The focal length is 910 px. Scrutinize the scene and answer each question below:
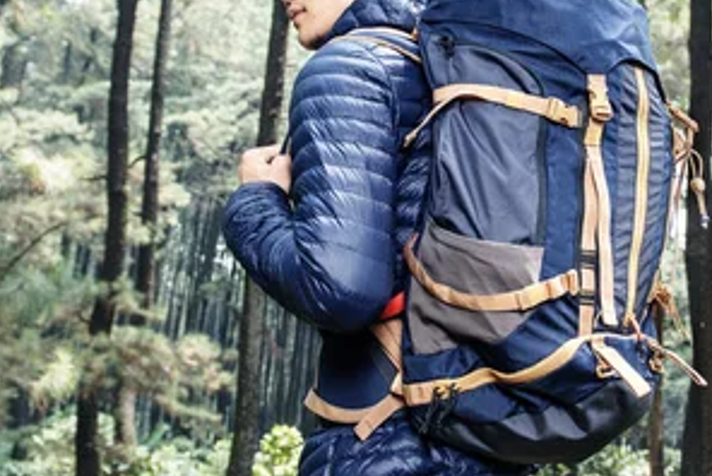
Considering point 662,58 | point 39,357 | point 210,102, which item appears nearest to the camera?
point 39,357

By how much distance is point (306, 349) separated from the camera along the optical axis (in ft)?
121

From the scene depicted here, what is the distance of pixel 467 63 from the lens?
1549mm

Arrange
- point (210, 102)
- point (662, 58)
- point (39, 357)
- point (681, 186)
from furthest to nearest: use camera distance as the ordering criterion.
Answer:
1. point (210, 102)
2. point (662, 58)
3. point (39, 357)
4. point (681, 186)

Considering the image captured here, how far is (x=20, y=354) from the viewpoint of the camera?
7.33 meters

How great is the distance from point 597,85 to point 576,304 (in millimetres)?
377

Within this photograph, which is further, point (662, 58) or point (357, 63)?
point (662, 58)

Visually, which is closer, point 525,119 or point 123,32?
point 525,119

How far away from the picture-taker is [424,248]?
1.54 metres

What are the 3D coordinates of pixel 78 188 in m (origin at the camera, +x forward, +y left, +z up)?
(14.16, 4.11, 0.77)

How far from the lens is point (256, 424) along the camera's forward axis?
31.8 ft

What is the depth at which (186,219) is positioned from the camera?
37269mm

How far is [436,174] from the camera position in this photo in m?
1.54

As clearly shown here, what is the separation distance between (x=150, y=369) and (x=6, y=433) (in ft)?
57.9

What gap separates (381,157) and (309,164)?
13cm

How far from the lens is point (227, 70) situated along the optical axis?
2877 cm

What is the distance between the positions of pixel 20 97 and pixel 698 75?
80.3ft

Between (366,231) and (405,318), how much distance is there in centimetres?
16

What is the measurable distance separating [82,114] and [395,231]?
98.5 ft

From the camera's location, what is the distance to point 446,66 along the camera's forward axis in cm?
157

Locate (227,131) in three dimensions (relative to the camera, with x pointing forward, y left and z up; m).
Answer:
(26.08, 3.58, 3.05)

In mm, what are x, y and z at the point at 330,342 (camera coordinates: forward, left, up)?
(1779, 44, -197)

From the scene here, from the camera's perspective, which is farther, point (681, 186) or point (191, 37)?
point (191, 37)
